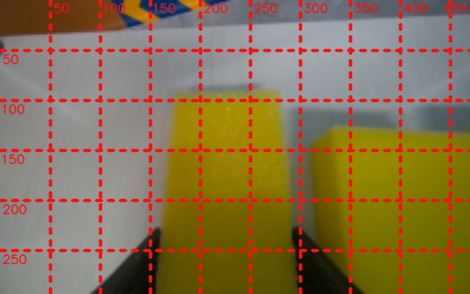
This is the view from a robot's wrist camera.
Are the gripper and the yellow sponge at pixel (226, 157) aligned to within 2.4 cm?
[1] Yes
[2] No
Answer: 2
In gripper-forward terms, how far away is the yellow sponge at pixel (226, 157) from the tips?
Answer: 1.6 cm
